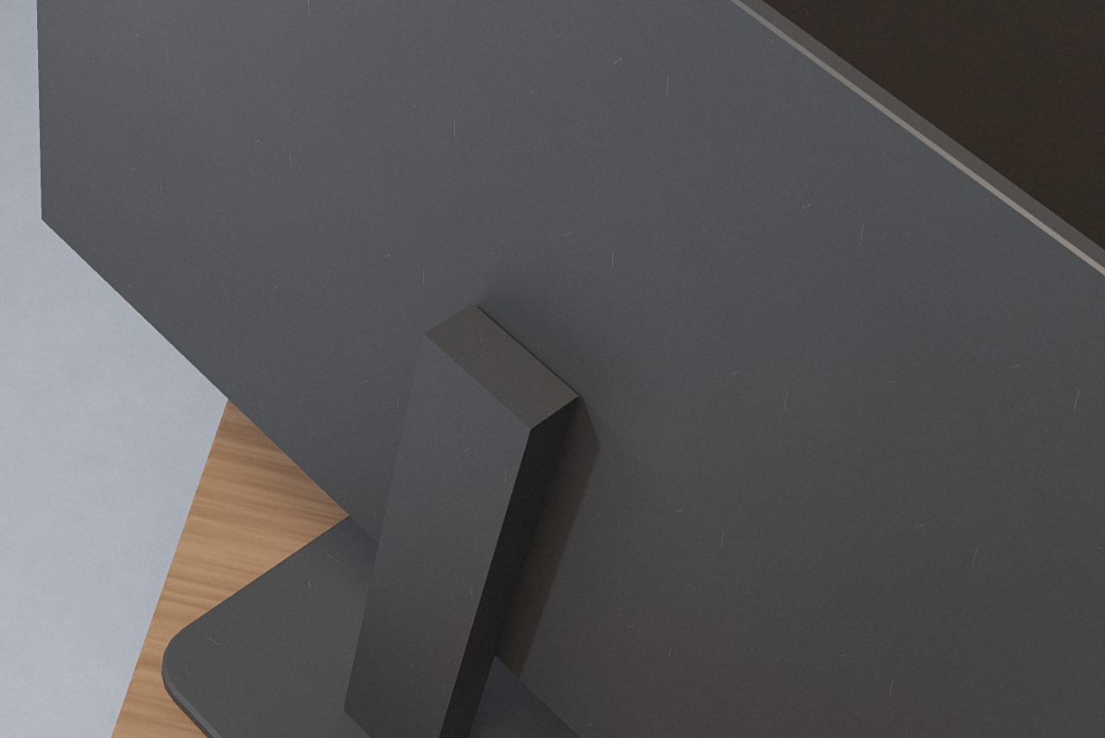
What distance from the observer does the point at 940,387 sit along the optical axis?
1.741 feet

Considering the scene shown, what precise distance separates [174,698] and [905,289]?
1.525 ft

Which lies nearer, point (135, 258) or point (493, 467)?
point (493, 467)

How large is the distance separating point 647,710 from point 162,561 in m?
1.27

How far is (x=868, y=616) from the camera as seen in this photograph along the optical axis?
0.60 meters

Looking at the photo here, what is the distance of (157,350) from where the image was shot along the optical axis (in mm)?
2088

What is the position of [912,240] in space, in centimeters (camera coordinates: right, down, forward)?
(10.1, -3.6, 51.2)

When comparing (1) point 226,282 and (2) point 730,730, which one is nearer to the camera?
(2) point 730,730

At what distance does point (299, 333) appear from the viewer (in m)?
0.78

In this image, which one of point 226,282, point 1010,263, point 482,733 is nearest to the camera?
point 1010,263

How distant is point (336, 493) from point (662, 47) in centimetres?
34.1

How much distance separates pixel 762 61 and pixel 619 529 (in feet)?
0.72

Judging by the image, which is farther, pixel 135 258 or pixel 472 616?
pixel 135 258

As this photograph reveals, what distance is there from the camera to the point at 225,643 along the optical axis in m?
0.87

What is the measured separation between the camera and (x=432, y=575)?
73.9 cm

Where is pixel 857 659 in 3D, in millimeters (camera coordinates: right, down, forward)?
(103, 98, 617)

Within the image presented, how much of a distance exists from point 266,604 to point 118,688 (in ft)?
3.22

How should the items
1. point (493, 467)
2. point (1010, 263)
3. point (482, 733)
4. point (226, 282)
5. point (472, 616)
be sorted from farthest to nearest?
1. point (482, 733)
2. point (226, 282)
3. point (472, 616)
4. point (493, 467)
5. point (1010, 263)

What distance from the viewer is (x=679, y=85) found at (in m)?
0.55

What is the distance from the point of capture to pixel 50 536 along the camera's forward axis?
1901 millimetres

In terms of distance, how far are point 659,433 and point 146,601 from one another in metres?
1.34

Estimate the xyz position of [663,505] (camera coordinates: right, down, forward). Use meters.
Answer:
(0.040, 0.049, 0.652)

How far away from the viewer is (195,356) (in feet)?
2.80
